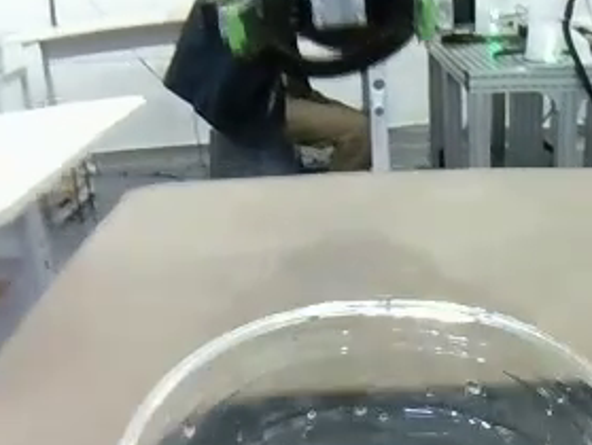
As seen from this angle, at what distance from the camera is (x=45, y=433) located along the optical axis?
36.9cm

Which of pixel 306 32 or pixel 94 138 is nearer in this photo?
pixel 306 32

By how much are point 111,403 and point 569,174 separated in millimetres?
496

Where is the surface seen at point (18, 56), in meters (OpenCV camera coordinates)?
(-1.360, -0.841, 3.553)

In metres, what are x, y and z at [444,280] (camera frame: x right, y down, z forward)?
(0.097, 0.037, 0.493)

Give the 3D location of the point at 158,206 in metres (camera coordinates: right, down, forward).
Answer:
(-0.127, -0.017, 0.698)

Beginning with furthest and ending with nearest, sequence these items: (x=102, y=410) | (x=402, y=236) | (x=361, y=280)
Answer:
(x=402, y=236), (x=361, y=280), (x=102, y=410)

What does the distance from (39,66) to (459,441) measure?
3.828 metres

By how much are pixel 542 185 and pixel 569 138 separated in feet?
5.440

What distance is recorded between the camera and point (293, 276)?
1.716ft

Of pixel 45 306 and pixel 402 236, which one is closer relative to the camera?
pixel 45 306

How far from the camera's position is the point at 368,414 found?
0.513 ft

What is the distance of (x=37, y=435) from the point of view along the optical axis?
0.369 metres

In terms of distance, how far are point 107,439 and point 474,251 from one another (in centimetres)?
29.9

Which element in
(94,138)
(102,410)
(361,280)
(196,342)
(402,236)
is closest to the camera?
(102,410)

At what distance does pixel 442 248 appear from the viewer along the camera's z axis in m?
0.545

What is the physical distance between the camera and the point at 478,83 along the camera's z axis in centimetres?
210.0

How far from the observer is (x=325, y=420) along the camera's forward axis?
156 millimetres

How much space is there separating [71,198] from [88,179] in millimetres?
340

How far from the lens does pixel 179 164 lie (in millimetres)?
3935

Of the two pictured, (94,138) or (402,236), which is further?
(94,138)

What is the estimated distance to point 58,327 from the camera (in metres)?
0.480

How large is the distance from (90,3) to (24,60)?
494 millimetres
